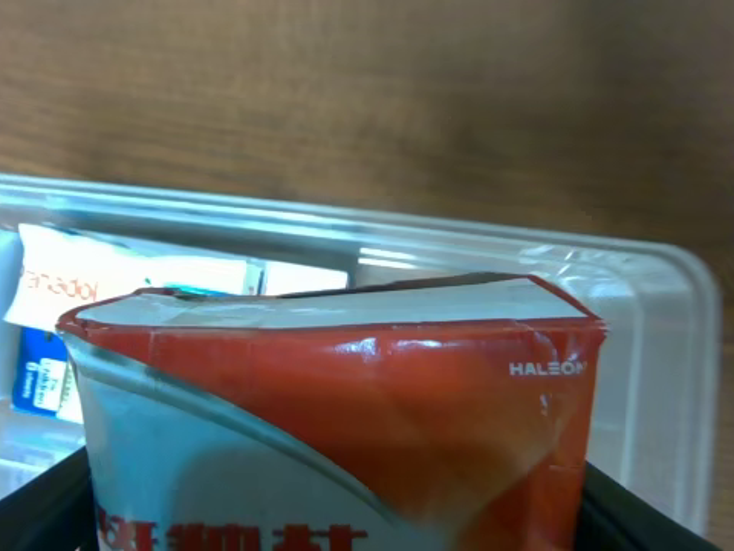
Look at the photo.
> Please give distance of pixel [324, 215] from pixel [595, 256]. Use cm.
14.8 cm
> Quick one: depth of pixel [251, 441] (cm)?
6.1 cm
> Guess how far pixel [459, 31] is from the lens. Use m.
0.285 m
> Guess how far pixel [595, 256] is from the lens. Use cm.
27.5 cm
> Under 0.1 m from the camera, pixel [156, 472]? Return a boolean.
True
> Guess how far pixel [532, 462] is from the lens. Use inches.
2.5 in
